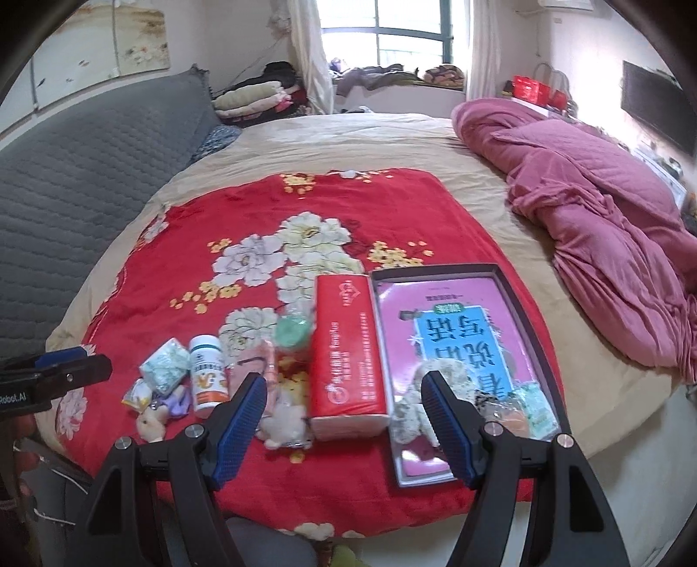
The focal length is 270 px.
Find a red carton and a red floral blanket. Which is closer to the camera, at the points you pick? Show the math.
Red carton: pixel (347, 392), depth ≈ 23.0 cm
Red floral blanket: pixel (214, 266), depth ≈ 48.9 cm
Compare the depths: 23.0 < 48.9
Closer to the camera: red carton
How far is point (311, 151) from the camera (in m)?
0.910
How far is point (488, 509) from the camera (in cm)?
4.4
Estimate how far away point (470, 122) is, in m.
0.756
